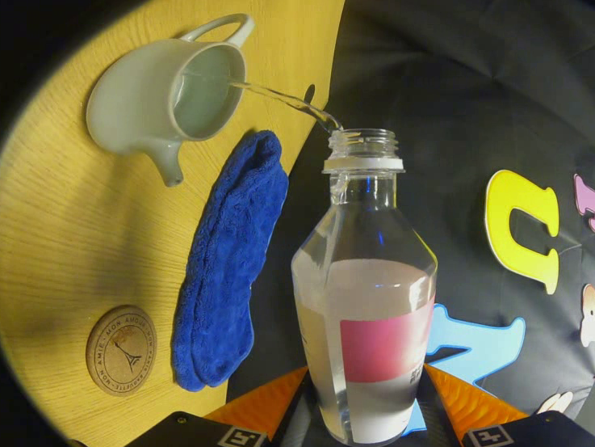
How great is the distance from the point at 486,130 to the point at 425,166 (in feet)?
0.77

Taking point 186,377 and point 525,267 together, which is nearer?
point 186,377

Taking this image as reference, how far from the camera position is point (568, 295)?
0.39 m

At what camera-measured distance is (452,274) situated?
1.462ft

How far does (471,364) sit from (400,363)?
50.9 cm

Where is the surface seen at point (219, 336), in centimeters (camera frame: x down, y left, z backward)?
(15.0, 10.4, -28.3)

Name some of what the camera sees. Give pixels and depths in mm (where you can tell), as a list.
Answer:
- water bottle [365,299]
- teapot [157,113]
- round cork coaster [121,351]
- blue towel [229,267]: 288 mm

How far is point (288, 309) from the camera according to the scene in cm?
45.8

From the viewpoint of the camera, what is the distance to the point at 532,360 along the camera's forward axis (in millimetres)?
348

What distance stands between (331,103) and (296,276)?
2.052 feet

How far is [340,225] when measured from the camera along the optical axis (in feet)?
0.30

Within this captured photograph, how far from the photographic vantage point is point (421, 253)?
8.4 cm

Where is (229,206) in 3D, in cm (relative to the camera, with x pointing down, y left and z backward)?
(-2.2, 7.5, -27.7)

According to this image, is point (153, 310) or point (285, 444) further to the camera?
point (153, 310)

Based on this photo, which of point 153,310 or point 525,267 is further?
point 525,267

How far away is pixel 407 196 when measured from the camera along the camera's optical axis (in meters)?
0.52

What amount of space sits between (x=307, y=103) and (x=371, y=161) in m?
0.46

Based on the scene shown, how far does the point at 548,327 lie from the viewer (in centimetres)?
36.8
